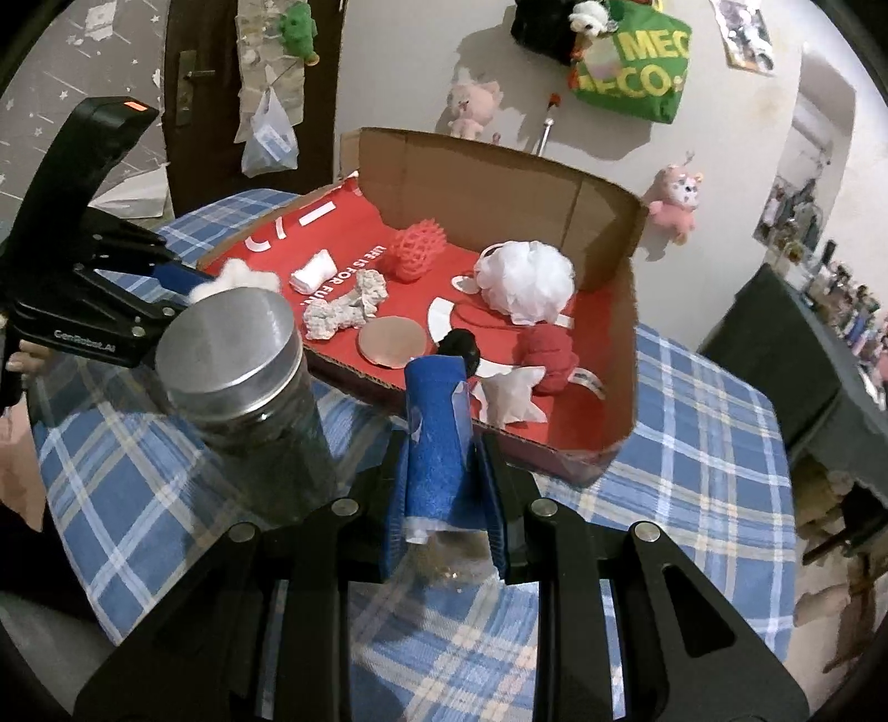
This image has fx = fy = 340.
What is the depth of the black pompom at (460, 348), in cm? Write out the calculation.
Physical size ≈ 3.3 cm
Endpoints: (445, 335), (479, 363)
Apparent size = √((479 − 445)² + (363 − 335)²) = 44 px
Depth = focal length × physical size ÷ apparent size = 340 × 3.3 ÷ 44 = 25.5 cm
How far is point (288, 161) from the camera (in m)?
0.96
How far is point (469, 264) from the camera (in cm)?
39.3
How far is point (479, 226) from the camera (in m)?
0.39
